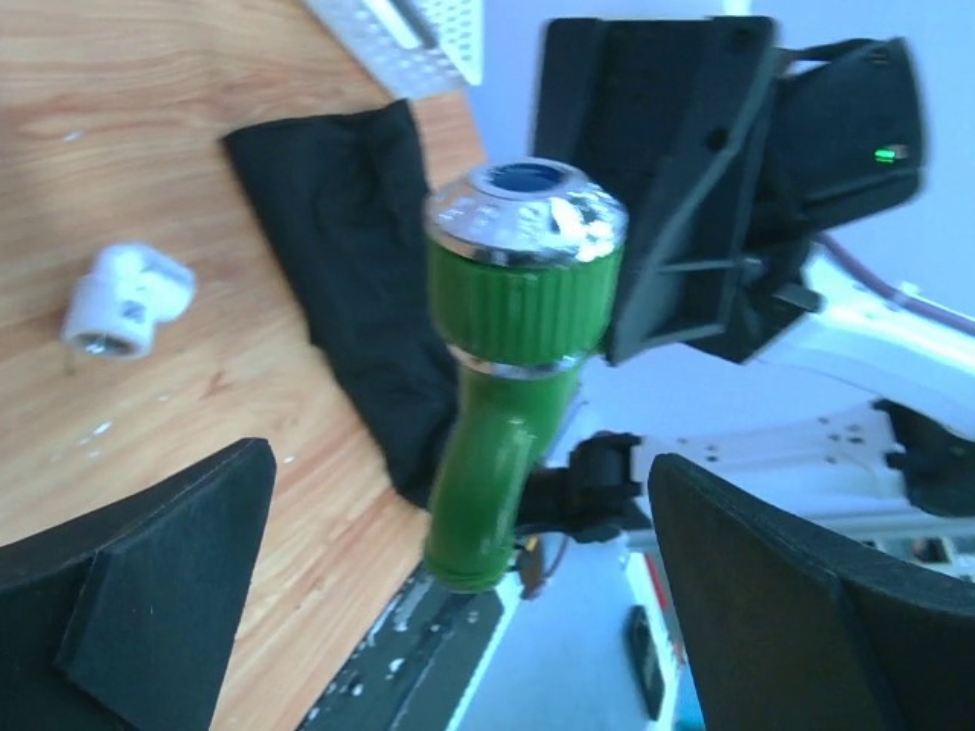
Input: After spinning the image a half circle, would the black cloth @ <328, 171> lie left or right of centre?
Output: right
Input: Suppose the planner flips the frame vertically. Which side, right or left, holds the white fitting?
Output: left
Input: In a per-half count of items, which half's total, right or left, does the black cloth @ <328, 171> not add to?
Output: right
